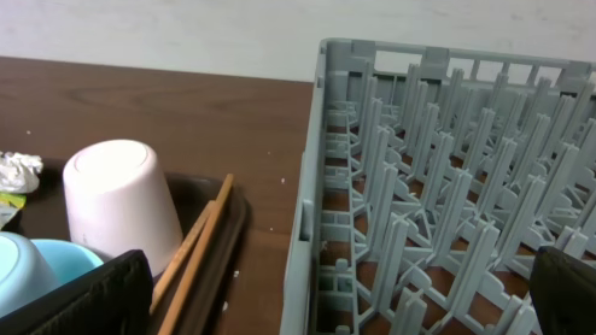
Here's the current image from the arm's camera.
the cup @ (x=122, y=215) lateral offset from jaws = left 13.5 cm
the cup @ (x=122, y=215) forward offset from the gripper tips along the tool axis = 13.4 cm
